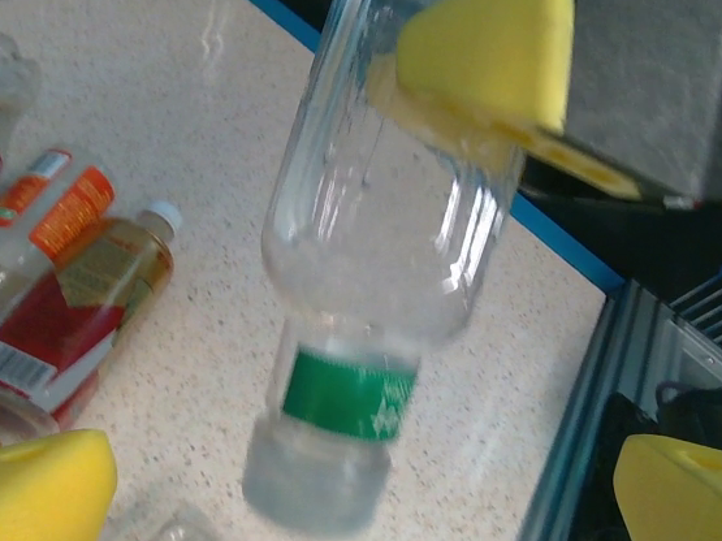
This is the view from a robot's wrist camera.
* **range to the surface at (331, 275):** 12.4 cm.
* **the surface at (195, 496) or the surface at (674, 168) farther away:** The surface at (195, 496).
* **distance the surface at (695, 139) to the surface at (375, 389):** 9.1 cm.
